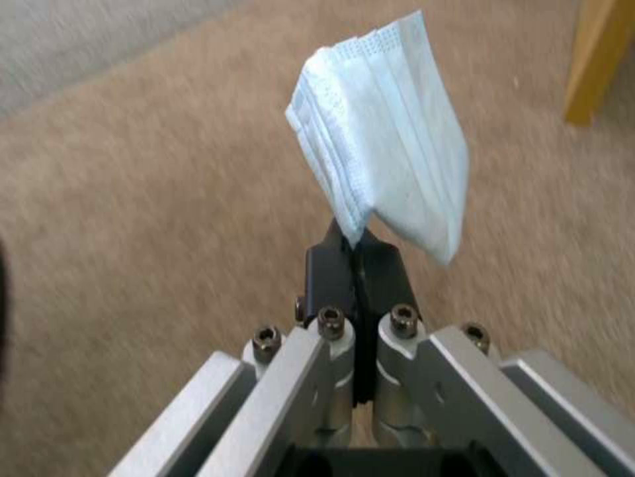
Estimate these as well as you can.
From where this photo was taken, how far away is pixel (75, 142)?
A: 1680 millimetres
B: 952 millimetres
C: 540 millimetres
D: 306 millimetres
D
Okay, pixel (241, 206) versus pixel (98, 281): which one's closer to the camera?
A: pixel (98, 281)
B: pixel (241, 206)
A
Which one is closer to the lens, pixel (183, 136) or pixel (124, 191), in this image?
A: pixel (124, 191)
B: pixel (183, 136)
A
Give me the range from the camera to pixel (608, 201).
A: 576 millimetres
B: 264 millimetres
B
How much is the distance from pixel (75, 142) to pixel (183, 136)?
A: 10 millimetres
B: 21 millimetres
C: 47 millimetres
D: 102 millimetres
D
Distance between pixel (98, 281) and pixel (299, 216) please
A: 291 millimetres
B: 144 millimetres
B
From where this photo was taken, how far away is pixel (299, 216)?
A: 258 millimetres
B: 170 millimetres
A
